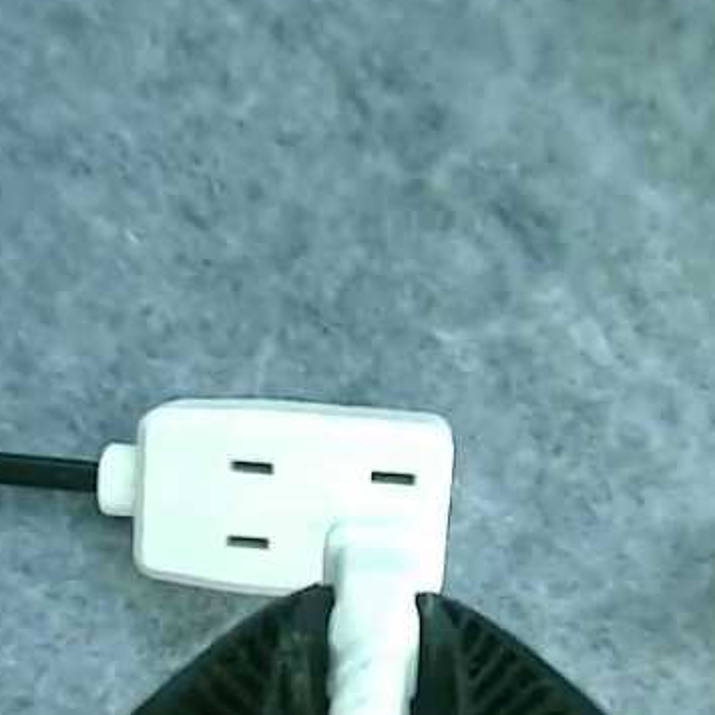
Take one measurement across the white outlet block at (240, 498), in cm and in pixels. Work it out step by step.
Real size: about 5.7 cm
Edges: (97, 498), (450, 498)
Size in pixels = 450 - 97 = 353 px
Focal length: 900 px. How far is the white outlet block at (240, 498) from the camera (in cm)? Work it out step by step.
Distance from the camera = focal length * real size / size in pixels = 900 * 5.7 / 353 = 14.5 cm
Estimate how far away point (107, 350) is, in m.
0.16
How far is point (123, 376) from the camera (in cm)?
15.6
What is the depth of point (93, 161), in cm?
15.1
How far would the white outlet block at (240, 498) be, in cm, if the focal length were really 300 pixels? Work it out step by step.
Distance from the camera = focal length * real size / size in pixels = 300 * 5.7 / 353 = 4.8 cm
